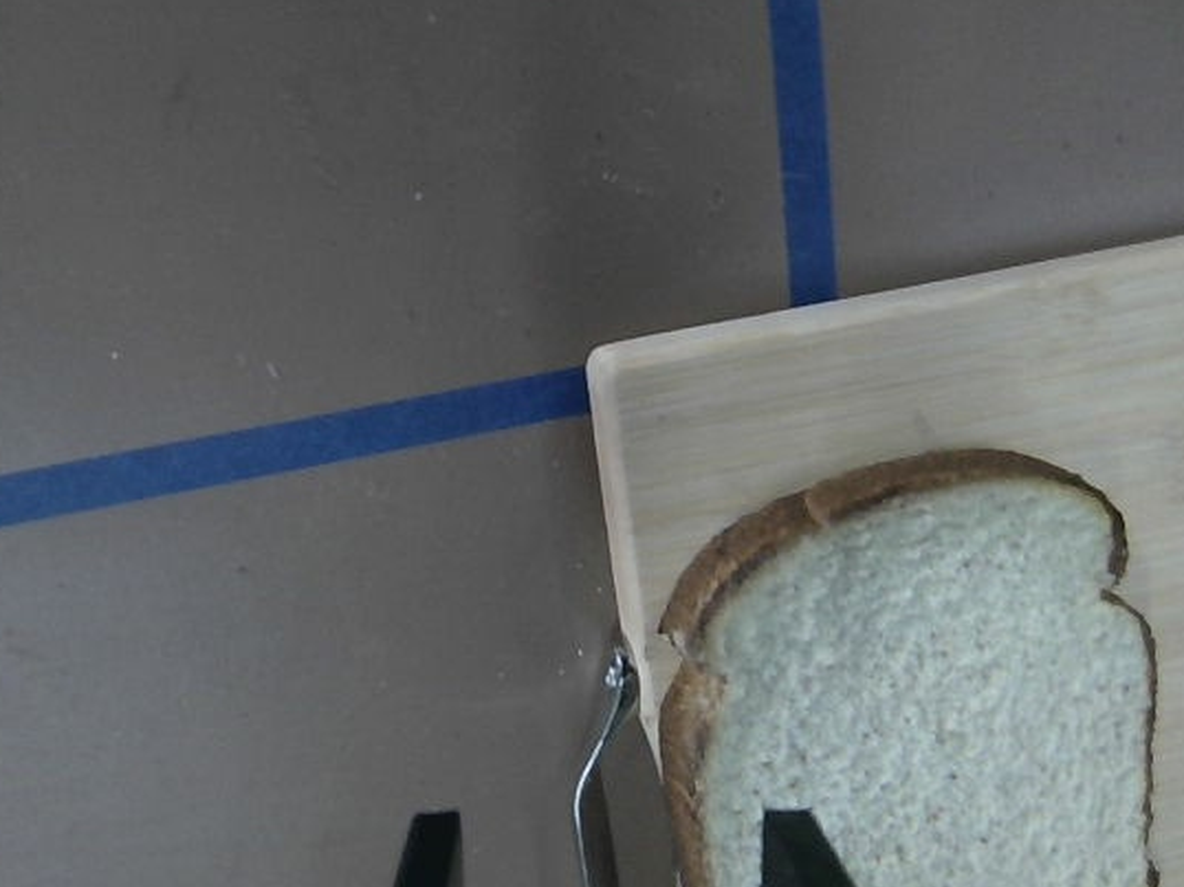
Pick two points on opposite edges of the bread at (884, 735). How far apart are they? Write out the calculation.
True size ~ 10.5 cm
Edge pixels: (662, 767), (1155, 697)
Size in pixels = sqrt((1155 - 662)**2 + (767 - 697)**2) = 498 px
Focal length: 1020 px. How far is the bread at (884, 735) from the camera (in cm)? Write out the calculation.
Depth = focal length * true size / size in pixels = 1020 * 10.5 / 498 = 21.5 cm
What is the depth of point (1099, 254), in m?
0.209
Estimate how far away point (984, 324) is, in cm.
19.9
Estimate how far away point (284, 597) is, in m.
0.208
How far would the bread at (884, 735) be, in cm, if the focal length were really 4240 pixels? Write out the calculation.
Depth = focal length * true size / size in pixels = 4240 * 10.5 / 498 = 89.4 cm
